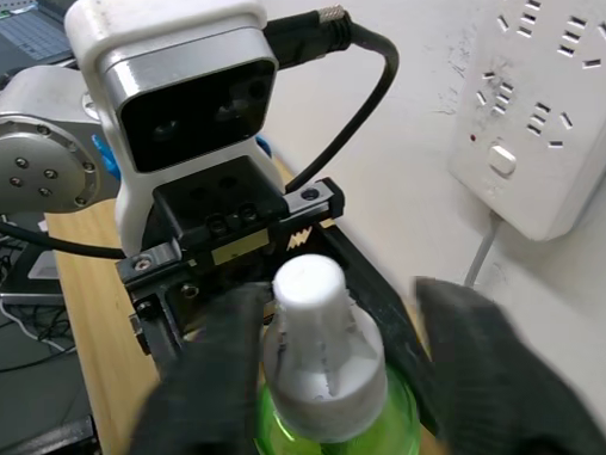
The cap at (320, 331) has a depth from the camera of 9.1 centimetres.
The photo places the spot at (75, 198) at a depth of 23.3 centimetres.
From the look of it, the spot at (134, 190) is 15.0 centimetres from the camera.
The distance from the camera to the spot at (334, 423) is 9.8 centimetres.
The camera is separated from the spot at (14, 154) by 20.7 centimetres.
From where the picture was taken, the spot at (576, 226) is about 27.4 centimetres away.
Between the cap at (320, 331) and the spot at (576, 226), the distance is 24.3 centimetres.
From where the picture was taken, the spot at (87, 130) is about 20.9 centimetres away.
